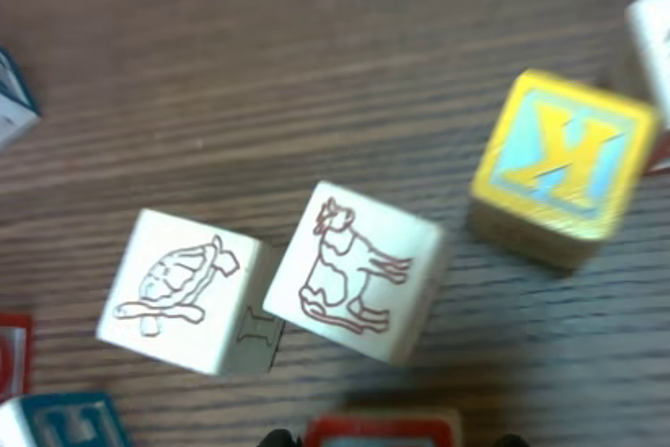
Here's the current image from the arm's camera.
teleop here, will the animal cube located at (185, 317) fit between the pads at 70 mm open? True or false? True
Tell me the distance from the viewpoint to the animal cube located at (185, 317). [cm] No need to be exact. Roughly 11 cm.
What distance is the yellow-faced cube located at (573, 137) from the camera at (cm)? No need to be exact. I'd estimate 11 cm.
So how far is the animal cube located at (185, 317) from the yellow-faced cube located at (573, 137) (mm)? About 89 mm.
